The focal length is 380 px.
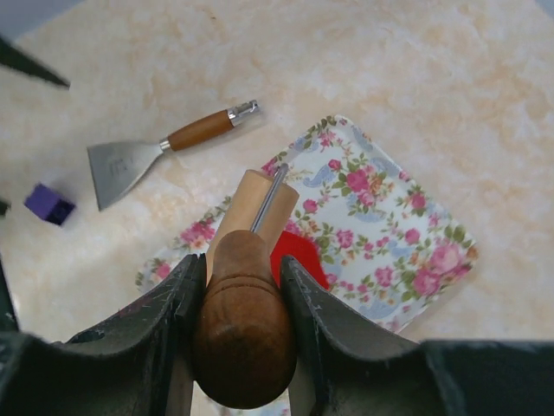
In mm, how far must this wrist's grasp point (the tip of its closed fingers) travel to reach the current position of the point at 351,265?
257

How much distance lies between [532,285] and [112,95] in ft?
1.711

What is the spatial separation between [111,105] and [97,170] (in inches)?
3.60

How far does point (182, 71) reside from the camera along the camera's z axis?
1.564ft

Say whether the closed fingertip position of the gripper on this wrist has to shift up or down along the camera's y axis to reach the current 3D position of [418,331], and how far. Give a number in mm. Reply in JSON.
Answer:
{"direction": "down", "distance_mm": 97}

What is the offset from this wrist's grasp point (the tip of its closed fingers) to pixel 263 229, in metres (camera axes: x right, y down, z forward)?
(0.005, -0.008, 0.087)

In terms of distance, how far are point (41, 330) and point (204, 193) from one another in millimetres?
242

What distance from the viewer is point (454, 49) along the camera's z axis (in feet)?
1.455

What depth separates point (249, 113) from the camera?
16.82 inches

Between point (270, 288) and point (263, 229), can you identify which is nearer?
point (270, 288)

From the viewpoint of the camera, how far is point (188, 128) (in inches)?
16.83

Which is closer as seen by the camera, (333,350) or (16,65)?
(333,350)

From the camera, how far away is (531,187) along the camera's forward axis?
0.392 metres

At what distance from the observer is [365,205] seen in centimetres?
40.2

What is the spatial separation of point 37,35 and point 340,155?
1.554 ft

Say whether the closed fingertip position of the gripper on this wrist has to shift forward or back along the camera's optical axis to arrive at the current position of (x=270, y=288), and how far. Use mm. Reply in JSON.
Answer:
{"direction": "back", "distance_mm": 36}

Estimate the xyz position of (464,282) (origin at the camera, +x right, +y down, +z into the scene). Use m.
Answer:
(0.182, 0.073, 0.375)

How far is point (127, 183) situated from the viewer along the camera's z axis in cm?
43.9

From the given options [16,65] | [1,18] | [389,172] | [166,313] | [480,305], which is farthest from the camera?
[1,18]

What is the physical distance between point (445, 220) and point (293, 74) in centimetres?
24.0

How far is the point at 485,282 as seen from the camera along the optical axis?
0.372 metres

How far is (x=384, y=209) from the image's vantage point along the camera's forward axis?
39.8 centimetres

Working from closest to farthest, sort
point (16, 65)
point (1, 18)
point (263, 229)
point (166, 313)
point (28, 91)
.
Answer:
1. point (166, 313)
2. point (16, 65)
3. point (263, 229)
4. point (28, 91)
5. point (1, 18)

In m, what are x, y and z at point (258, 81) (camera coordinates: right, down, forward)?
(-0.024, -0.156, 0.461)

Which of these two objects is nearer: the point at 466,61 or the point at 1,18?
the point at 466,61

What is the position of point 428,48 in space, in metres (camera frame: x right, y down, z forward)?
(0.177, -0.187, 0.448)

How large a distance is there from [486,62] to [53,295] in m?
0.562
